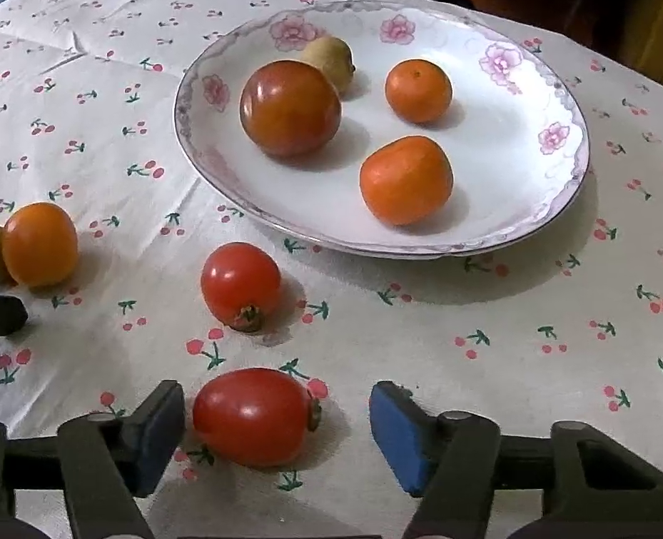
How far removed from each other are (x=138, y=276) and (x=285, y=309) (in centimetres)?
6.0

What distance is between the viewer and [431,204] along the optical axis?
19.0 centimetres

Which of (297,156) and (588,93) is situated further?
(588,93)

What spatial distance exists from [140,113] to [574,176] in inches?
8.34

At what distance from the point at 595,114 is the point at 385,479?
0.237 meters

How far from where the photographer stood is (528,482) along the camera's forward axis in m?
0.085

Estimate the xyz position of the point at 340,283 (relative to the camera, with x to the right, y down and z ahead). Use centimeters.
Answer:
(0.3, 0.5, 19.6)

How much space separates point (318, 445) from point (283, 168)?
11.8 centimetres

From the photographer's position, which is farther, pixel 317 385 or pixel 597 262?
pixel 597 262

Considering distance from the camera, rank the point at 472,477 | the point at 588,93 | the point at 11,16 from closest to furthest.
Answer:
the point at 472,477 < the point at 588,93 < the point at 11,16

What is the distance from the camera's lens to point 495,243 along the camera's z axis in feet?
0.552

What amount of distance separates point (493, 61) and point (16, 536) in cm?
27.8

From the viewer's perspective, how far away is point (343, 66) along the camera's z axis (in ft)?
0.798

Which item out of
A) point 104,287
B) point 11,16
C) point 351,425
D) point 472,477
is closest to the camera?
point 472,477

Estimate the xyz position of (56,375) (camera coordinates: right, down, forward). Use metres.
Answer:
(-0.097, 0.038, 0.167)

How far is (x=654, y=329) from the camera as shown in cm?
18.7

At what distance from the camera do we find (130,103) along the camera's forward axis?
0.859ft

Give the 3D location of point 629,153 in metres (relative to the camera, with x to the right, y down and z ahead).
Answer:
(0.165, -0.063, 0.253)

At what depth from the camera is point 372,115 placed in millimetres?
248

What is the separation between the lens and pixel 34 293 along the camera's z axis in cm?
18.8

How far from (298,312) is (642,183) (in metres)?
0.192

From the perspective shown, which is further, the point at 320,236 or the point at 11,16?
the point at 11,16

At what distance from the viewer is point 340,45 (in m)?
0.244
